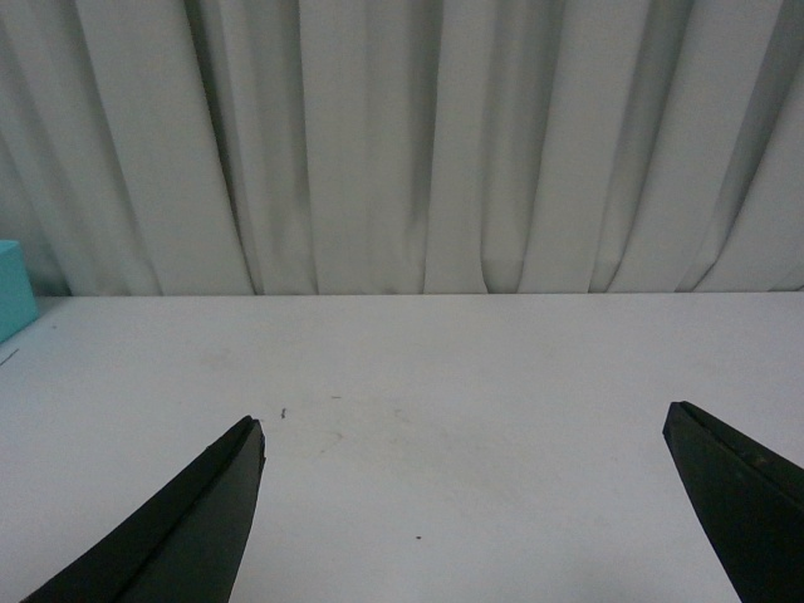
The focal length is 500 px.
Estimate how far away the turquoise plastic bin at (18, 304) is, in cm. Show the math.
True size ≈ 10.2 cm
Edge pixels: (18, 246), (18, 331)
Size in pixels = 331 − 246 = 85 px
Distance = focal length × true size ÷ size in pixels = 500 × 10.2 ÷ 85 = 60.0 cm
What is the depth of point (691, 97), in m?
0.513
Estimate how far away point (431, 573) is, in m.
0.340
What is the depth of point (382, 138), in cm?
54.9
